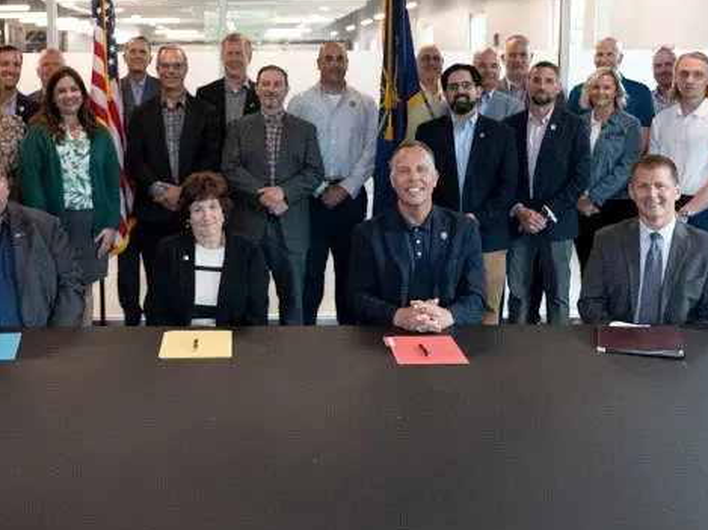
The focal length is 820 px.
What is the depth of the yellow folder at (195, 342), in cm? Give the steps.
Opposite edges: (159, 345), (232, 344)
Real size ≈ 20.3 cm
Size in the image = sqrt((232 - 159)^2 + (345 - 344)^2) = 73 px
Depth = focal length * real size / size in the image = 820 * 20.3 / 73 = 228.0 cm
